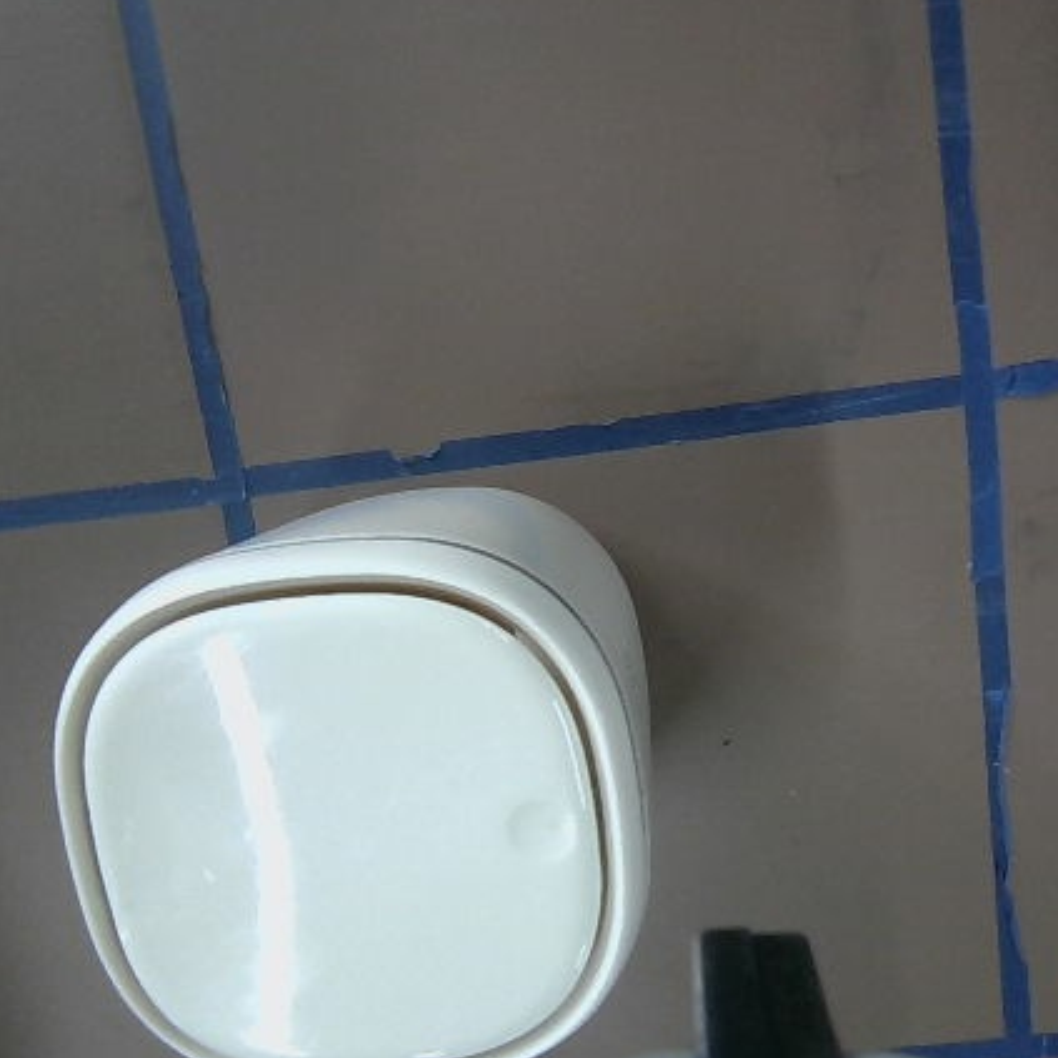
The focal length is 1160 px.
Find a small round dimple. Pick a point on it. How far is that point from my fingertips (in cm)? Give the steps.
Where the fingertips would meet: at (753, 1012), depth ≈ 16.0 cm
Small round dimple: at (541, 829), depth ≈ 25.6 cm
Forward = object depth − fingertip depth = 25.6 − 16.0 = 9.6 cm
Right of the fingertips ≈ -4.0 cm
Down from the fingertips ≈ -0.4 cm
Straight-line distance = √(forward² + right² + down²) = √(9.6² + (-4.0)² + (-0.4)²) = 10.4 cm
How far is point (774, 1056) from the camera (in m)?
0.124
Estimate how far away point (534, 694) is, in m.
0.248
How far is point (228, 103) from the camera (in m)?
0.352
